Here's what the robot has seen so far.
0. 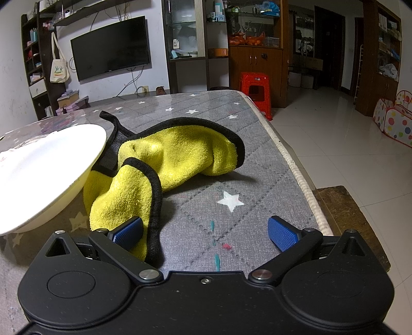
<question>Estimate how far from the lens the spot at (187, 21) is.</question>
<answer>147.0 cm</answer>
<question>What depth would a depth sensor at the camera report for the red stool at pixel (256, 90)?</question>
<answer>189.1 cm</answer>
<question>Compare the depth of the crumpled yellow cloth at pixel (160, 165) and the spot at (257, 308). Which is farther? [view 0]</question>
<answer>the crumpled yellow cloth at pixel (160, 165)</answer>
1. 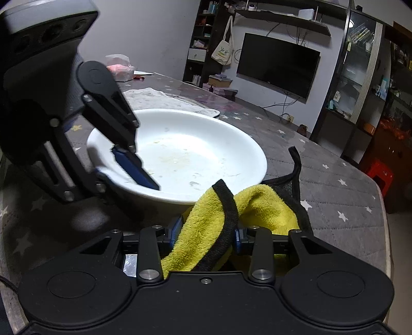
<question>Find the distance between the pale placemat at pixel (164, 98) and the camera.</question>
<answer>53.3 cm</answer>
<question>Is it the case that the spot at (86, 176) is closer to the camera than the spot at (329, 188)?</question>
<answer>yes</answer>
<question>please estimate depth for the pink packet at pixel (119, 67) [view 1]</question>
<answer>61.3 cm</answer>
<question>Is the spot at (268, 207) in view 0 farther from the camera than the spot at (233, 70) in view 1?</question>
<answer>no</answer>
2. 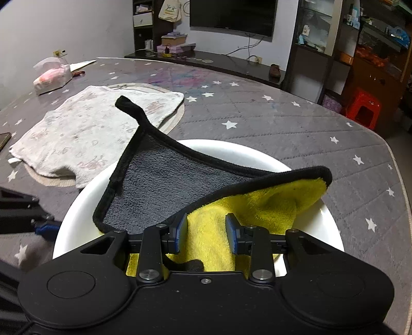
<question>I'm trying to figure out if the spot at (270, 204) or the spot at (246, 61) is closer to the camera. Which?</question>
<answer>the spot at (270, 204)</answer>
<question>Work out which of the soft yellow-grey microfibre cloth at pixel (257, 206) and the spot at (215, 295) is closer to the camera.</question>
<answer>the spot at (215, 295)</answer>
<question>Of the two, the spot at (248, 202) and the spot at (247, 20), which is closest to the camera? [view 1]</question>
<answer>the spot at (248, 202)</answer>
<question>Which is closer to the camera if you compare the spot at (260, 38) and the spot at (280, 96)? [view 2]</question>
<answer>the spot at (280, 96)</answer>
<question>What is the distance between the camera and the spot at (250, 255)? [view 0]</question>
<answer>13.1 cm</answer>
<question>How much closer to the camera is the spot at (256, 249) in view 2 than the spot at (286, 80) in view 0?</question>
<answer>198.5 cm</answer>
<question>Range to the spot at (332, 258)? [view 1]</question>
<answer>5.6 cm</answer>
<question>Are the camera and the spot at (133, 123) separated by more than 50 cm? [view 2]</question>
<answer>no</answer>
